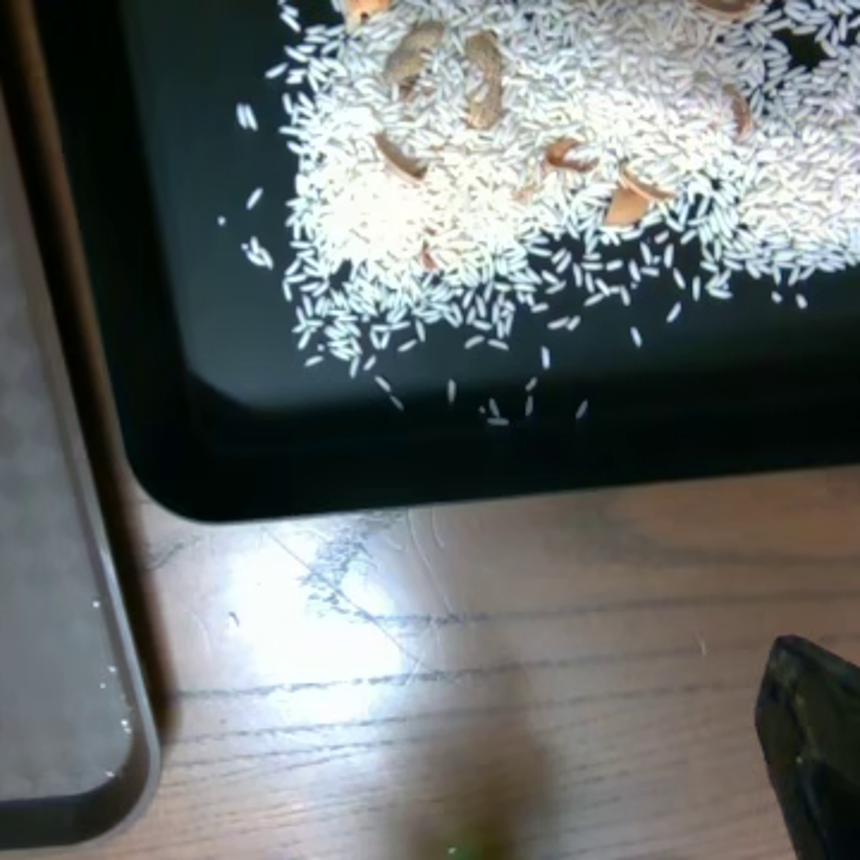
Laterally, the black tray at (204, 359) lies away from the gripper tips by 5.2 cm to the left.
Laterally, the rice at (607, 144) lies away from the gripper tips by 7.1 cm to the right.
Judging by the wrist camera, the tool tip reaches alignment with the rice at (607, 144) by moving up.
The axial distance from the jaws to the black tray at (204, 359) is 16.7 cm.
The approach depth from the fingertips to the rice at (607, 144) is about 16.8 cm.
